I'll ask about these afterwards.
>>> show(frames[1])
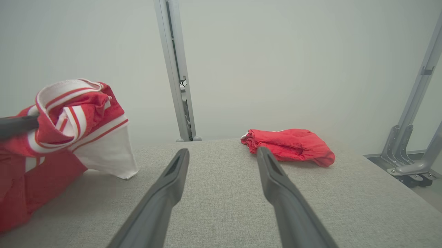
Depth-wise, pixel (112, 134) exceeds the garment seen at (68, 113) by 6.3cm.
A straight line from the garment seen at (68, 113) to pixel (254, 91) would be 60.7cm long.
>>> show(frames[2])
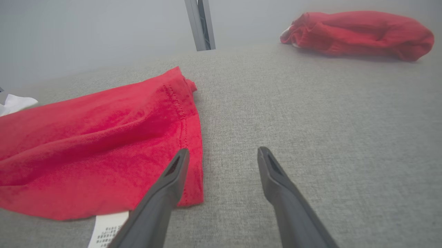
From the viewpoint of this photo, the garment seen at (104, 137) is 13.3cm away.
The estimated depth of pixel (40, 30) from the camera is 57.5cm.
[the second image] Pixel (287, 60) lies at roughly 23.6cm from the camera.
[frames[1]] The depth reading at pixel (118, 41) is 58.5cm.
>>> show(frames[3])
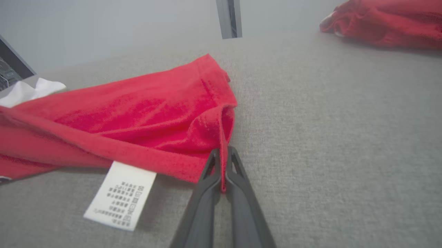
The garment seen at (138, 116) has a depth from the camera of 14.7cm.
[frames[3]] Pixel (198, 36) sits 59.5cm from the camera.
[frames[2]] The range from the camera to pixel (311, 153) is 12.5cm.
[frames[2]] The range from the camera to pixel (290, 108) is 16.0cm.
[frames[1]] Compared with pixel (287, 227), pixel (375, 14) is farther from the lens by 50.0cm.
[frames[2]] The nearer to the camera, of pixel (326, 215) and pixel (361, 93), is pixel (326, 215).
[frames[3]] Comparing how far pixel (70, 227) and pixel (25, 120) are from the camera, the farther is pixel (25, 120).
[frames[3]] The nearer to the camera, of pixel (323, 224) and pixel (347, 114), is pixel (323, 224).
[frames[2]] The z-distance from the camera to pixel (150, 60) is 33.4cm.
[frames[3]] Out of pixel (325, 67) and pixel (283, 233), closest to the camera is pixel (283, 233).
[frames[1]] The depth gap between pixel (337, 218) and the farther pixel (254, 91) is 46.0cm.
